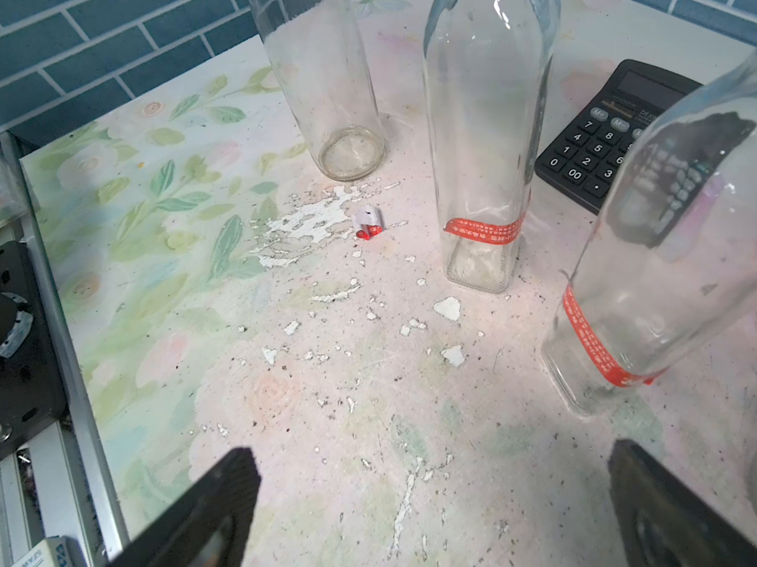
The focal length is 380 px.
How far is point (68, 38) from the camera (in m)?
0.46
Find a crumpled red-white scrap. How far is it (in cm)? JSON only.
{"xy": [368, 228], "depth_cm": 34.8}
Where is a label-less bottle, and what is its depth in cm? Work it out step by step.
Position in the image: (321, 71)
Endpoints: (264, 47), (353, 20)
Size in the image = √((353 - 264)² + (47 - 20)²) = 93 px
Real size ≈ 7.0 cm
Depth = focal length × real size / size in the image = 380 × 7.0 / 93 = 28.6 cm
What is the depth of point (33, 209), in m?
0.41
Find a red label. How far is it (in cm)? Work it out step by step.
Position in the image: (484, 232)
Endpoints: (450, 234), (520, 228)
Size in the image = √((520 - 450)² + (234 - 228)²) = 70 px
Real size ≈ 4.6 cm
Depth = focal length × real size / size in the image = 380 × 4.6 / 70 = 25.0 cm
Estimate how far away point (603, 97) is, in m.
0.38
